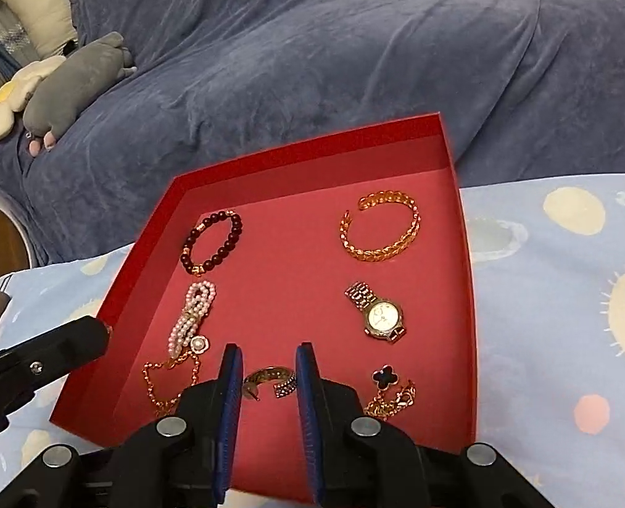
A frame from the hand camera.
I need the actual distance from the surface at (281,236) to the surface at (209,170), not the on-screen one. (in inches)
~3.6 in.

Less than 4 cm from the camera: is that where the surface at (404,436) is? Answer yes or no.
No.

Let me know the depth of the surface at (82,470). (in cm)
~6.1 cm.

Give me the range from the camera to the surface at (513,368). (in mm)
~168 mm.

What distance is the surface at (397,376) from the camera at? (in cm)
~18.7 cm.

